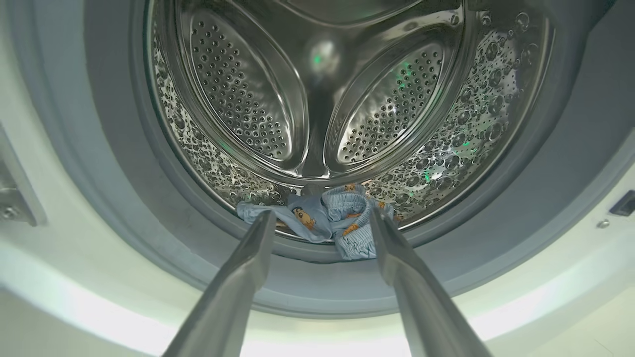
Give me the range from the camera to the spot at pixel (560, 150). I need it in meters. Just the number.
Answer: 0.167
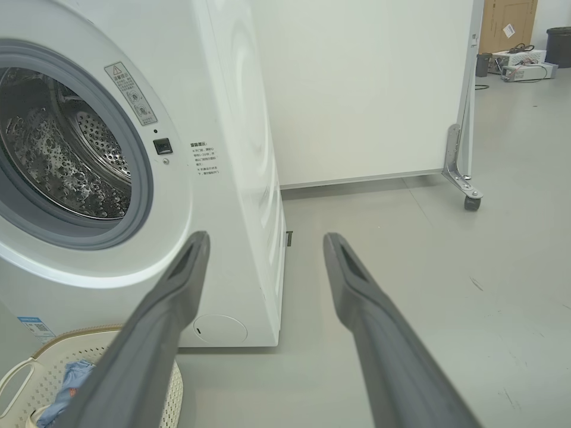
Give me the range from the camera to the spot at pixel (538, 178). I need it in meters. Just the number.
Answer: 1.008
